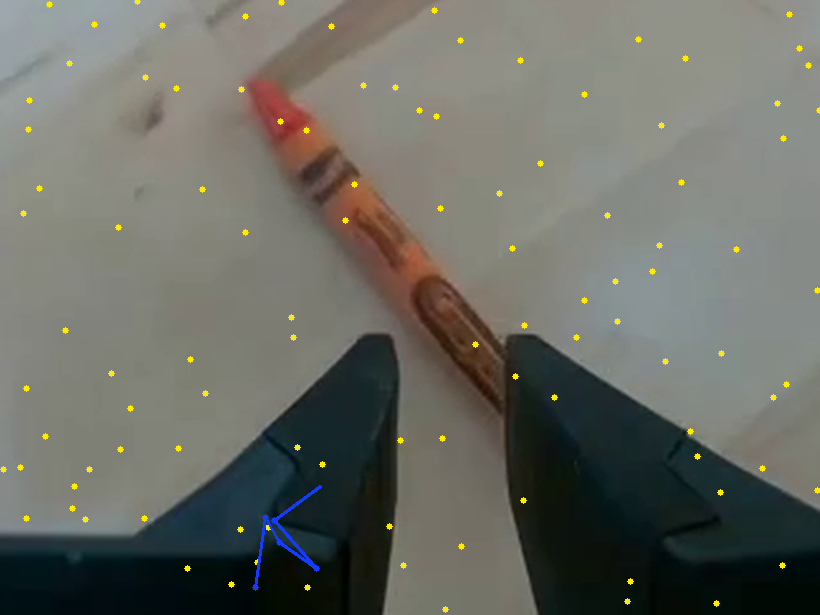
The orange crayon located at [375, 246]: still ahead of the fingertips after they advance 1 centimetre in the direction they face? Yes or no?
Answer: yes
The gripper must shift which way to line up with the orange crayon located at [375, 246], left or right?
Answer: left
